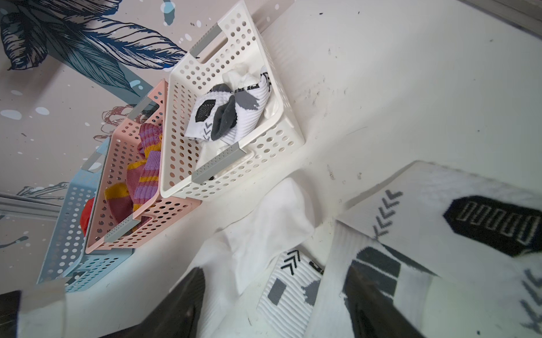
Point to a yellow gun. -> I can't find the yellow gun in this picture.
What's the length of the vector from the spot at (301,154) to the grey-patched sock seen at (336,264)? -> Around 5.4 inches, point to point.
